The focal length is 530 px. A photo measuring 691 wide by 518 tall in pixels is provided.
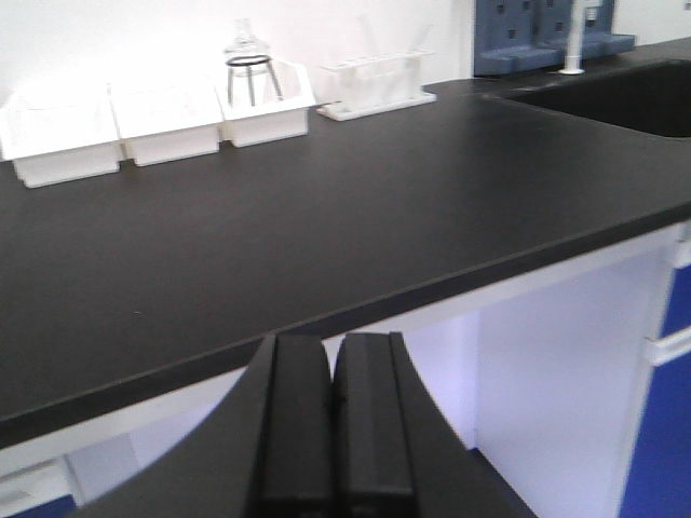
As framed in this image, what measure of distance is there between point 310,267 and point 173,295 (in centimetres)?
12.8

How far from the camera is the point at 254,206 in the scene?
0.662 m

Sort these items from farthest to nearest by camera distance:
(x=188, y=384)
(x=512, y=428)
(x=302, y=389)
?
(x=512, y=428), (x=188, y=384), (x=302, y=389)

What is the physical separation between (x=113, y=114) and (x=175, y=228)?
0.331 m

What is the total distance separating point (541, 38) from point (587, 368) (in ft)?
2.754

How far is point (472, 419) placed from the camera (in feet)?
3.918

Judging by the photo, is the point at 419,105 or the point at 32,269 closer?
the point at 32,269

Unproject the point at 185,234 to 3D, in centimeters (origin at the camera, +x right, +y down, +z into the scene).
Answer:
(-16.5, -0.3, 60.3)

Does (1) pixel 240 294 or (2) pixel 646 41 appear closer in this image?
(1) pixel 240 294

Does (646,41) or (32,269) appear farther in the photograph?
(646,41)

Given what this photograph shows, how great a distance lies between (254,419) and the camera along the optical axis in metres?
0.086

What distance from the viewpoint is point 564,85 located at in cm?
110.7

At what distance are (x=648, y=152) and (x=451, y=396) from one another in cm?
65.6

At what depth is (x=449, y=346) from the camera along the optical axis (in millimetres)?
1080

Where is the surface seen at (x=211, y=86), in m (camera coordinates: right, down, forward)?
(-0.226, -0.284, 1.006)

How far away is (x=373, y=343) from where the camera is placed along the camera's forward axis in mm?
112

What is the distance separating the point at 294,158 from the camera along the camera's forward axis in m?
0.815

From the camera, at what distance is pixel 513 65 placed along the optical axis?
3.889 ft

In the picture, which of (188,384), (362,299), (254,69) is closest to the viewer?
(188,384)

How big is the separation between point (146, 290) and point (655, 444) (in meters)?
0.773

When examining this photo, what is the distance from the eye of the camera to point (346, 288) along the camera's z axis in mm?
462

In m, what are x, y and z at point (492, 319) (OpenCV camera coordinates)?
(0.311, 0.160, 1.023)
